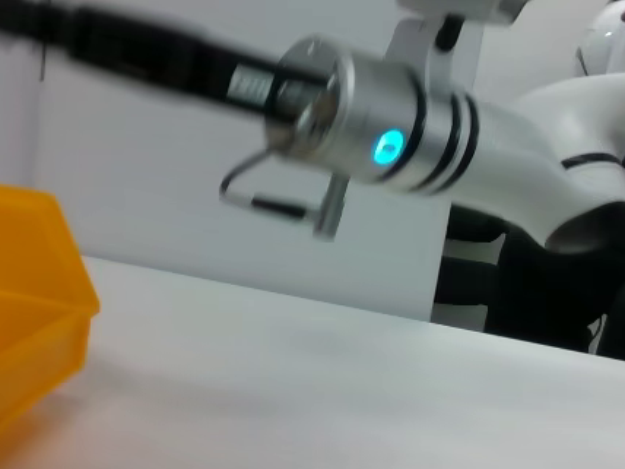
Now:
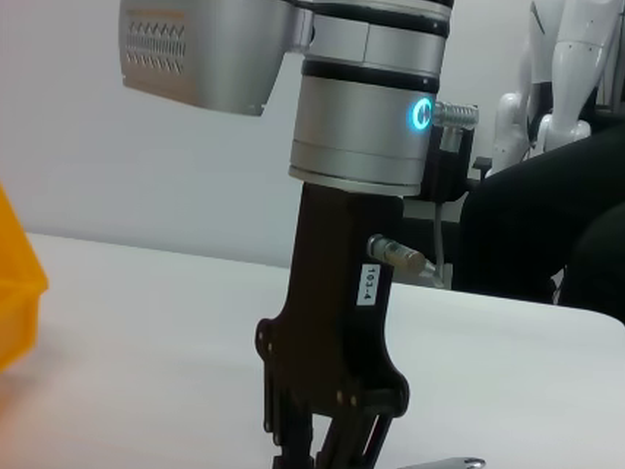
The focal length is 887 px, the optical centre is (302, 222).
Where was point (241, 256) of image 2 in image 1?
[282, 289]
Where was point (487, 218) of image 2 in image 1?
[525, 262]
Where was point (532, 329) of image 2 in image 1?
[571, 378]
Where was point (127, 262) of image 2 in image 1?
[170, 289]
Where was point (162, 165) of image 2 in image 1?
[209, 196]
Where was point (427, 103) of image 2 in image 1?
moved
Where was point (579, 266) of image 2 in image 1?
[620, 317]
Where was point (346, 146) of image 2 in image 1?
moved
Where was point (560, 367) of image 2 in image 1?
[598, 418]
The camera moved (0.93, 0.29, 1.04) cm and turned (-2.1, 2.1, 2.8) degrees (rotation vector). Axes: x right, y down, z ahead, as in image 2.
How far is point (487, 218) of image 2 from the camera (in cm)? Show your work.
Same point in image 1: (525, 262)
Lens distortion: small
With the camera's turn undone = (525, 262) rotated by (2.1, -2.1, -2.8) degrees = (491, 219)
Disparity in x = 491 - 487 = 4 px, too small to triangulate
Depth by eye ~ 123.1 cm
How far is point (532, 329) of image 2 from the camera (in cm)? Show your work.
Same point in image 1: (571, 378)
Lens distortion: small
With the camera's turn undone = (571, 378) rotated by (2.1, -2.1, -2.8) degrees = (541, 331)
Disparity in x = 541 - 532 = 9 px, too small to triangulate
Depth by eye ~ 71.1 cm
